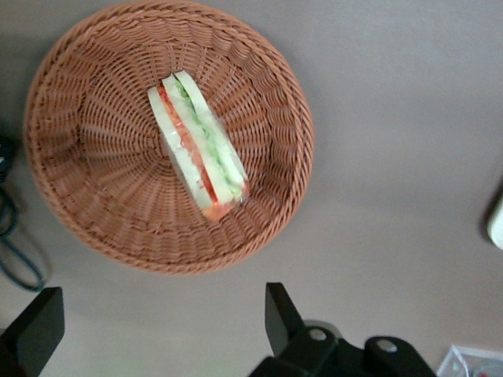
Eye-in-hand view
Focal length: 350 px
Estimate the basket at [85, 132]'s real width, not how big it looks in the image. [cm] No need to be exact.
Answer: Around 29 centimeters across.
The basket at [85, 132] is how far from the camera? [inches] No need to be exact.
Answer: Roughly 16 inches from the viewpoint.
